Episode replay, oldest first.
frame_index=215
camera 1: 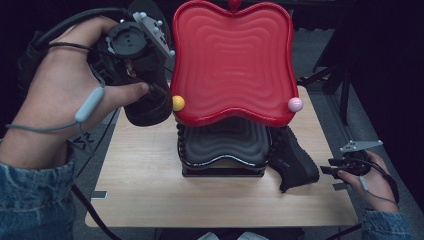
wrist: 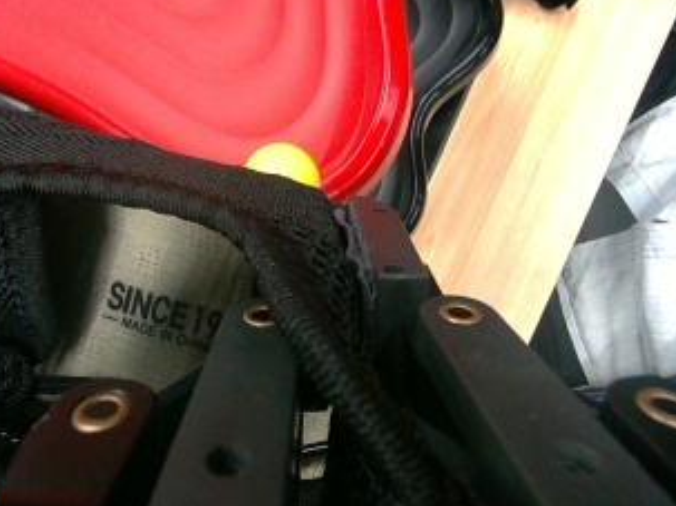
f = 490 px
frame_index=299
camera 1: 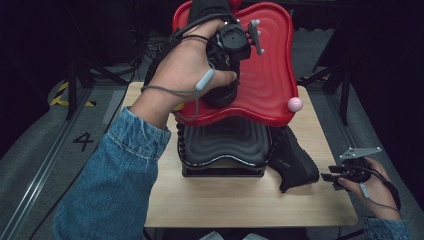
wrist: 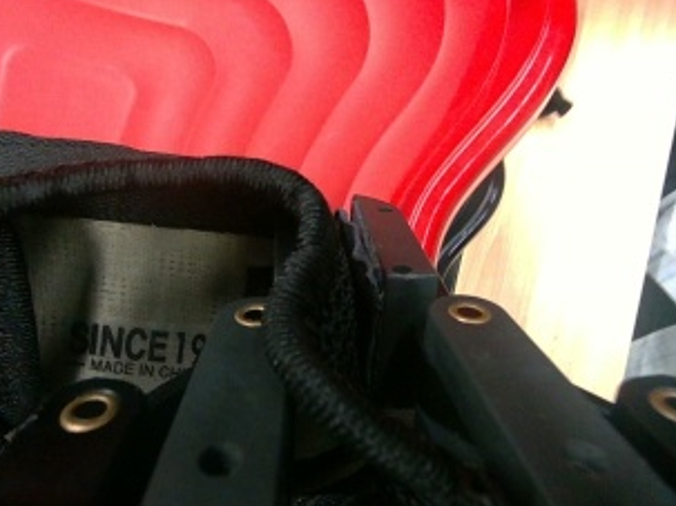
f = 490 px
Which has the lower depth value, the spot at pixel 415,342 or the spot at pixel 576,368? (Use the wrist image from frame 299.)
The spot at pixel 415,342
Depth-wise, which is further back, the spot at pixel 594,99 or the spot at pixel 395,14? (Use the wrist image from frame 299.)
The spot at pixel 594,99
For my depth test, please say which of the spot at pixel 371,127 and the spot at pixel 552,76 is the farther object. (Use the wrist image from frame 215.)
The spot at pixel 552,76
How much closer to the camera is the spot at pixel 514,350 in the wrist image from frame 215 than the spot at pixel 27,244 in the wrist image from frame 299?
3.5 cm
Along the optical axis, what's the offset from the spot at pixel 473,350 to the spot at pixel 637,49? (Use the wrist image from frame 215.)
41.8 cm
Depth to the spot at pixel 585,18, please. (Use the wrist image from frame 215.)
50.3 cm
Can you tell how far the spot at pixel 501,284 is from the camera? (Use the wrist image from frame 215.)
49.8 cm
